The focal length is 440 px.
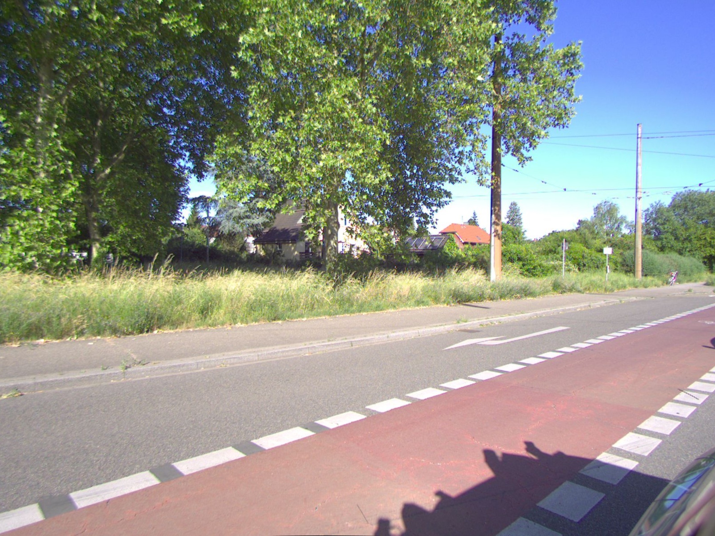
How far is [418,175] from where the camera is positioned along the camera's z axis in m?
17.7

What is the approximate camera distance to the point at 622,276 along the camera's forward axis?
27.5m

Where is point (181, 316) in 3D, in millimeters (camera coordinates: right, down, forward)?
(-3576, 955, 8785)

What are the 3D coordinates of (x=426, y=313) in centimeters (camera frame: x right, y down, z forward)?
(180, 117, 1197)

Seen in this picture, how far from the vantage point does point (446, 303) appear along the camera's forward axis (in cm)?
1437

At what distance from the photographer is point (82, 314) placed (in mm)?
7704

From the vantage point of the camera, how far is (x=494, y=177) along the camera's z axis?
65.3ft

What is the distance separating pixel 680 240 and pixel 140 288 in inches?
2339

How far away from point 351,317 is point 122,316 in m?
5.10

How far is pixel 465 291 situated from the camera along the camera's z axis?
596 inches

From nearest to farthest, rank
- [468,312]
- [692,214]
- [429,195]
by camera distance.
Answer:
[468,312], [429,195], [692,214]

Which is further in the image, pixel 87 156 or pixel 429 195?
pixel 87 156

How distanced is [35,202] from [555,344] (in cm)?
1315

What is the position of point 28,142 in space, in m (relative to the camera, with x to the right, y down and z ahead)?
(-8.84, -3.25, 11.32)

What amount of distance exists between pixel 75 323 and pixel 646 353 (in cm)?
985

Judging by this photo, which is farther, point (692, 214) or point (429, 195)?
point (692, 214)

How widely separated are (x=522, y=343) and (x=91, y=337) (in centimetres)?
789

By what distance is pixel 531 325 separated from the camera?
1116 centimetres

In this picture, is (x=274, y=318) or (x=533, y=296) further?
(x=533, y=296)

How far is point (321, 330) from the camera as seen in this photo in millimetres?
8955

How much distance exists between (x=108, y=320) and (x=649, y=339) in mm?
10433

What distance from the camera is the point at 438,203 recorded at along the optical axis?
1739 centimetres

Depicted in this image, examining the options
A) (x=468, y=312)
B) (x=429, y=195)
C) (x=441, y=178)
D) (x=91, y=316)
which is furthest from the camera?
(x=429, y=195)
